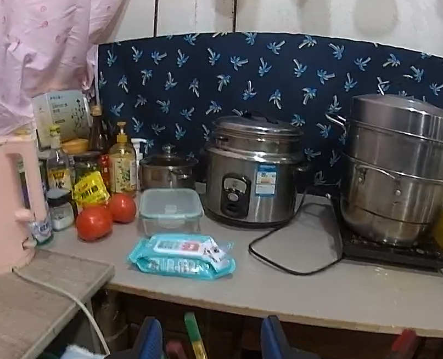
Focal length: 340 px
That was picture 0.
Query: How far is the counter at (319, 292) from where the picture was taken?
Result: 23.1 inches
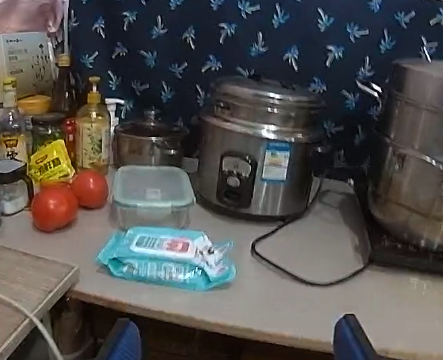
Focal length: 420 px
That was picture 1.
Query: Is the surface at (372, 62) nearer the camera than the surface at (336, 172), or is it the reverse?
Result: the surface at (372, 62)
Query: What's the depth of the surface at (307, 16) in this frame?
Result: 36.8 inches
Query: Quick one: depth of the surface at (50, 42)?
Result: 42.2 inches
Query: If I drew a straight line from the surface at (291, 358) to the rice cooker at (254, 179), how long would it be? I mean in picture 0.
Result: 28.2 inches
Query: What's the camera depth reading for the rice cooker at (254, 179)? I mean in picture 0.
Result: 31.4 inches
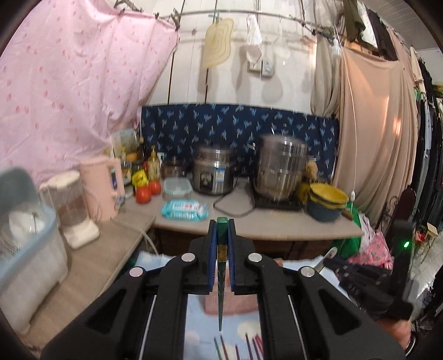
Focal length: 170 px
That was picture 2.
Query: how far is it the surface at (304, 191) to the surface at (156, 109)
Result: 45.1 inches
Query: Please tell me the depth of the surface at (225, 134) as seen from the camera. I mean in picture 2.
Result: 44.1 inches
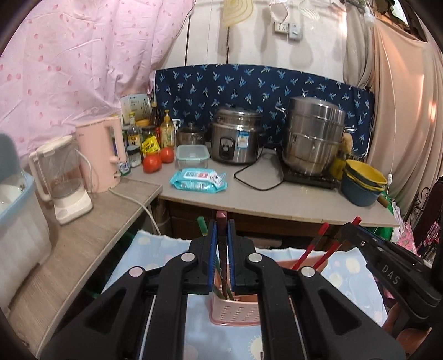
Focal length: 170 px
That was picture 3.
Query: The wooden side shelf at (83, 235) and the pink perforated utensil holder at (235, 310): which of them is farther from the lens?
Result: the wooden side shelf
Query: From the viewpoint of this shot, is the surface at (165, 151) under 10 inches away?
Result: no
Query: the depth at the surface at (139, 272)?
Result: 2.4 inches
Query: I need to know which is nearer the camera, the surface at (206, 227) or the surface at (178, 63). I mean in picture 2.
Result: the surface at (206, 227)
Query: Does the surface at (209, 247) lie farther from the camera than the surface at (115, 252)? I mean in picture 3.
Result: no
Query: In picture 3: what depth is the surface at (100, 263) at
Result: 11.8 inches
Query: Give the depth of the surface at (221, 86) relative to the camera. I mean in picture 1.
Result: 31.1 inches
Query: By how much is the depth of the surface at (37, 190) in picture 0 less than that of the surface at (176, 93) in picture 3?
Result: 18.1 inches
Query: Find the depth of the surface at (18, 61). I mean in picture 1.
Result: 36.1 inches
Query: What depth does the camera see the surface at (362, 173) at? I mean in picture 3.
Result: 24.9 inches
